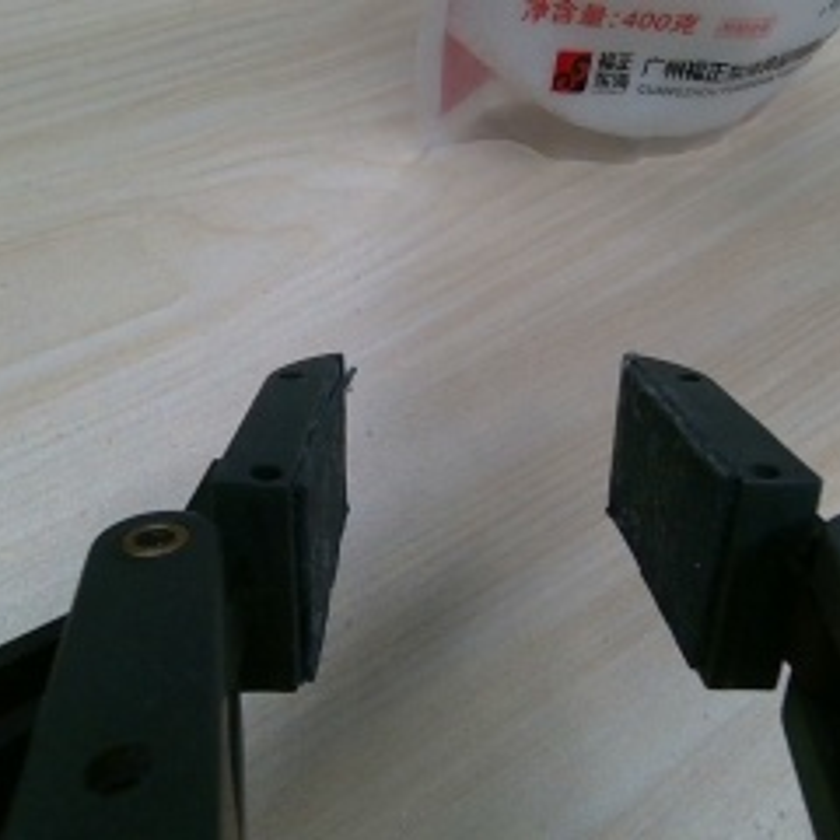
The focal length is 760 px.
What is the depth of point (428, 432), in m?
0.150
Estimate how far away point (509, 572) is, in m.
0.139
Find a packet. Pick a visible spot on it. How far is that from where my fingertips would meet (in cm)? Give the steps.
Where the fingertips would meet: pixel (466, 387), depth ≈ 10.8 cm
Packet: pixel (554, 75), depth ≈ 16.8 cm
Ahead = object depth - fingertip depth = 16.8 - 10.8 = 6.0 cm
Right of the fingertips ≈ 2.2 cm
Down from the fingertips ≈ -7.2 cm
Straight-line distance = √(ahead² + right² + down²) = √(6.0² + 2.2² + (-7.2)²) = 9.6 cm
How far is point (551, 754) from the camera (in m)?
0.125
